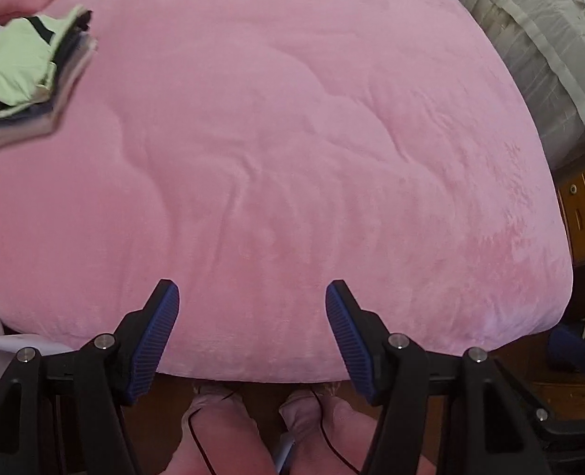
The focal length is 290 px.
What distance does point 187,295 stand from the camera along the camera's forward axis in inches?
14.75

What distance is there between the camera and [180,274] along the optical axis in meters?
0.379

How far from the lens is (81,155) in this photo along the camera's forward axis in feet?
1.341

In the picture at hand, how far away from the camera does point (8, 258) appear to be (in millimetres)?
339

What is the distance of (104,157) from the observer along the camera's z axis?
412 millimetres
